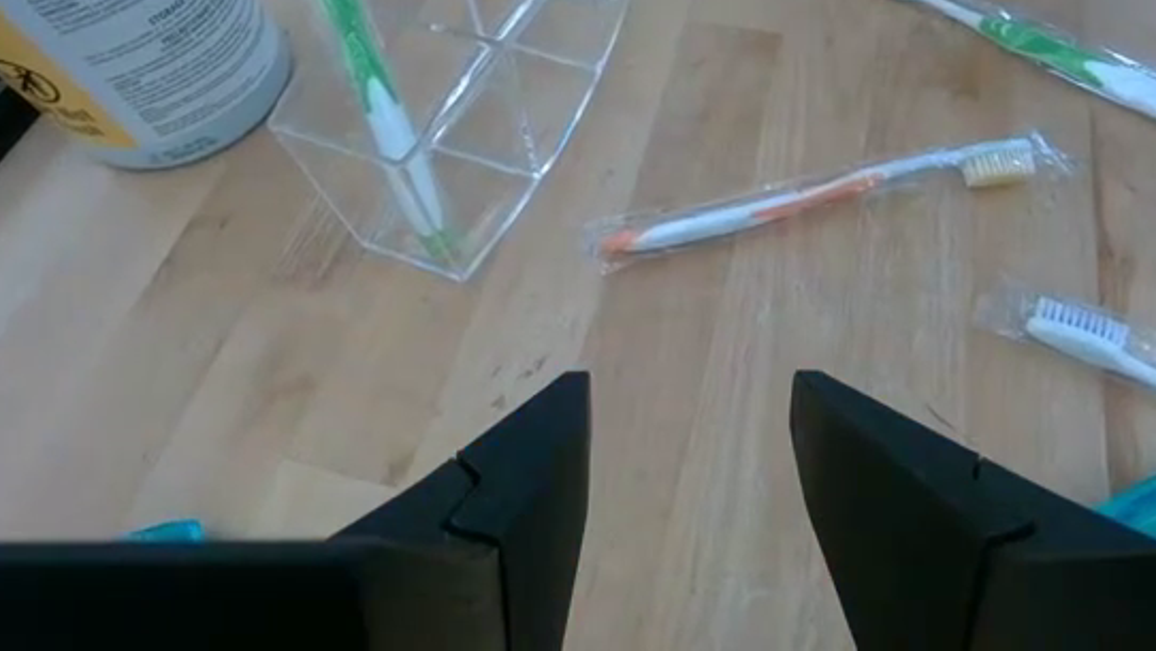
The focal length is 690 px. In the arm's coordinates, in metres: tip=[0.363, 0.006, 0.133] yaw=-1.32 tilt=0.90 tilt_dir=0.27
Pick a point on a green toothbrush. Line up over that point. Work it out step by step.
Green toothbrush: pixel (1090, 67)
Going straight down, the gripper lands at: (668, 551)
Error right in the image ~ 0.195 m
Error up in the image ~ 0.197 m
Image right, in the arm's axes = (cos(yaw), sin(yaw)) = (cos(-1.32), sin(-1.32)) = (0.248, -0.969)
Image up, in the arm's axes = (-sin(yaw), cos(yaw)) = (0.969, 0.248)
Move = error right * image right + error up * image up = 0.195 * (0.248, -0.969) + 0.197 * (0.969, 0.248) = (0.239, -0.140) m
Goal = tip + move = (0.363, 0.006) + (0.239, -0.140) = (0.602, -0.134) m
Distance to move = sqrt(0.239**2 + (-0.140)**2) = 0.277 m
Lined up to begin with (within 0.02 m)? 0.277 >= 0.02, so no
